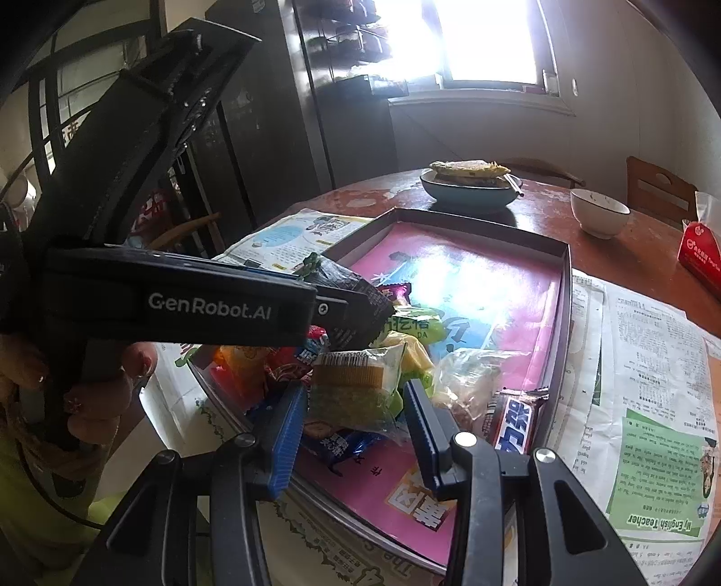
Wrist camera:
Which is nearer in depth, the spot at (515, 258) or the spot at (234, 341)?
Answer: spot at (234, 341)
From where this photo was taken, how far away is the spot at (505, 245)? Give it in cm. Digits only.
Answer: 27.2
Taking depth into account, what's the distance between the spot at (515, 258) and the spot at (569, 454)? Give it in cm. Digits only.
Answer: 21.0
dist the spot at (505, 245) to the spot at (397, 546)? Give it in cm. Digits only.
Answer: 29.6
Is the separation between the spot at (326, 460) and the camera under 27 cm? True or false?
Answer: true
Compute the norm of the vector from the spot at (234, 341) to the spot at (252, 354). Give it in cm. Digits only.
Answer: 12.5
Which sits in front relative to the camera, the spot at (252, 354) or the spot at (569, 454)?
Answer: spot at (569, 454)
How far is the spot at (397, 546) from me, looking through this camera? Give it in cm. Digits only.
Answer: 9.8
